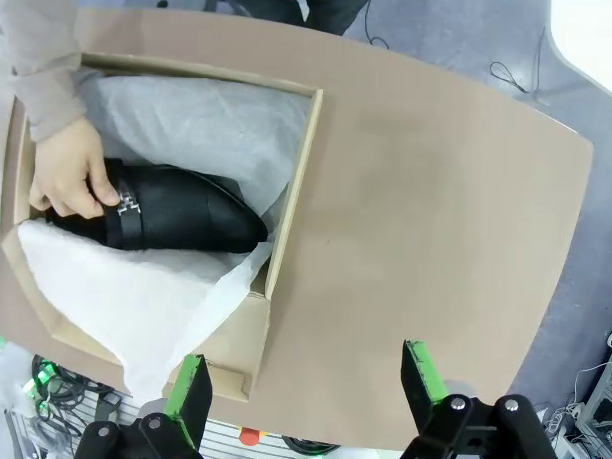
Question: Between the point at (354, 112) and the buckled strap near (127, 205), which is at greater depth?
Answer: point at (354, 112)

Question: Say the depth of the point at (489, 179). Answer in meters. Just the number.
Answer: 0.450

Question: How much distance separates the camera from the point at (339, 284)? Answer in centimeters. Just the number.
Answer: 48.1

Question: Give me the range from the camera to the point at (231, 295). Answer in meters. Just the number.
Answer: 0.360

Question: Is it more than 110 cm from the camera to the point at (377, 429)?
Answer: No

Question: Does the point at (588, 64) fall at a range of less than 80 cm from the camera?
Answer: Yes

